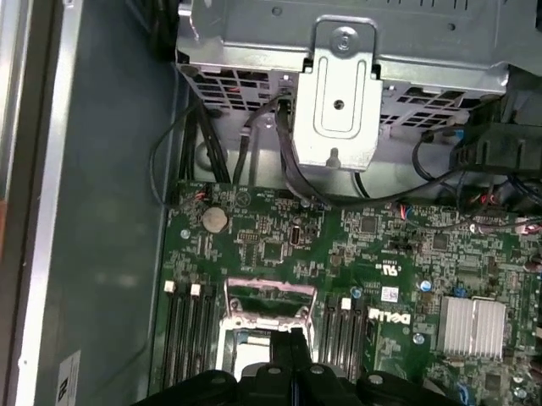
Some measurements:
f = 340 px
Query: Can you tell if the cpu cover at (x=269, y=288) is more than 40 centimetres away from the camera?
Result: no
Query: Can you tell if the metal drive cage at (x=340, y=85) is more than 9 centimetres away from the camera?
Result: yes
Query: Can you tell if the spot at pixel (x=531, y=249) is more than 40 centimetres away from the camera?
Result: no
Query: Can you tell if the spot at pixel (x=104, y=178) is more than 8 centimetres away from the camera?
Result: yes
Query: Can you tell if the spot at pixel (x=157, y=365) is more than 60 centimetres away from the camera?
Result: no
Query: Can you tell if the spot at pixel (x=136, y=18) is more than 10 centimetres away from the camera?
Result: yes
